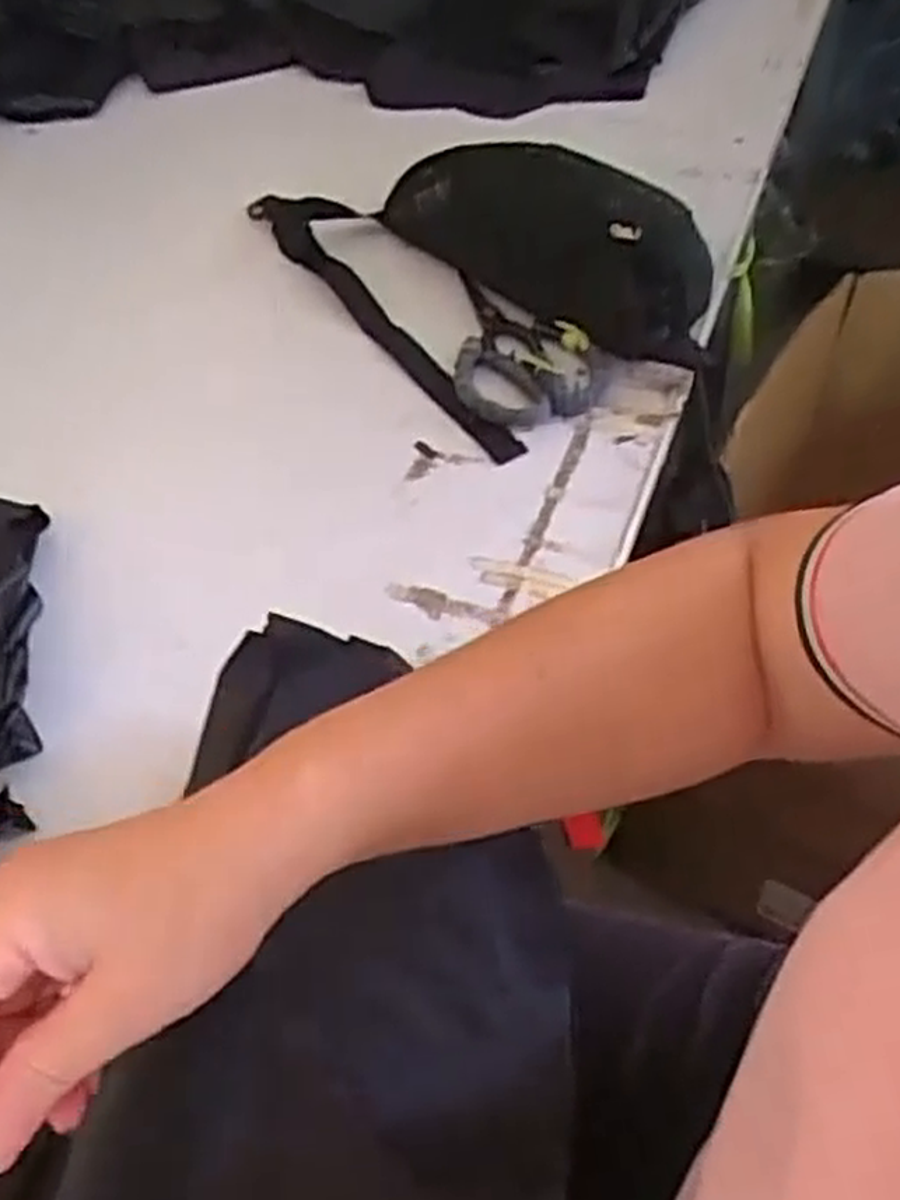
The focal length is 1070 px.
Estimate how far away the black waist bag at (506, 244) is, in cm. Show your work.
Endpoints: (249, 215), (691, 215)
Actual size ≈ 33.7 cm
Size in the image = 691 - 249 = 442 px
Distance from the camera = focal length * actual size / size in the image = 1070 * 33.7 / 442 = 81.6 cm
